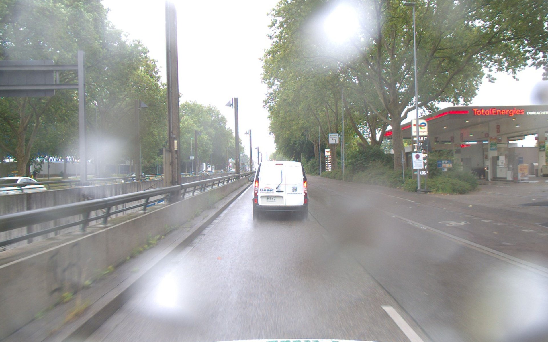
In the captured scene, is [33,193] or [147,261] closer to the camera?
[147,261]

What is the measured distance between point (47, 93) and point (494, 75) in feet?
111

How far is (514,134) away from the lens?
58044mm

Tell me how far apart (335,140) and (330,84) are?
11.3 metres

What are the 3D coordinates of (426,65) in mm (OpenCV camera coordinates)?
(11180, -7358, 33793)

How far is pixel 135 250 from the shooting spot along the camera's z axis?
24.6 feet

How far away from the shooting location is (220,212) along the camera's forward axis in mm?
15977

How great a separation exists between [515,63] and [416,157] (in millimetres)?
13526

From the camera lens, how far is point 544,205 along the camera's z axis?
54.0 feet

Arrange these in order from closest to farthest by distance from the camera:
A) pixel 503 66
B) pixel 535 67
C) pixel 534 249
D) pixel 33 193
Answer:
pixel 534 249 → pixel 33 193 → pixel 535 67 → pixel 503 66

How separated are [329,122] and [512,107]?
120 ft

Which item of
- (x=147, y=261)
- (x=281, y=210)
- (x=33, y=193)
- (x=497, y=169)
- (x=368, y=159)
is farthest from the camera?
(x=368, y=159)

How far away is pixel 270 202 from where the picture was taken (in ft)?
44.6

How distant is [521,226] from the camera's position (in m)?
11.8

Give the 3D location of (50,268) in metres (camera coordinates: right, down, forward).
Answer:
(-2.21, 0.92, 4.61)

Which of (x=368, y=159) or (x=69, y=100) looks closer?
(x=368, y=159)

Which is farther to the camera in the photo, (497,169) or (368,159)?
(368,159)

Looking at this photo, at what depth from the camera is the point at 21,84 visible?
25643 millimetres

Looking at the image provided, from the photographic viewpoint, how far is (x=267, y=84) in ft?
226

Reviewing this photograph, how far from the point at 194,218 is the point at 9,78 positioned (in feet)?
61.2

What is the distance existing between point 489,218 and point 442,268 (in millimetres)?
7532

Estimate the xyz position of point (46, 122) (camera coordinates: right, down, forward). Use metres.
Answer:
(-23.19, -4.74, 47.47)

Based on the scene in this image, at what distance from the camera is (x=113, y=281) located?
5.96 metres
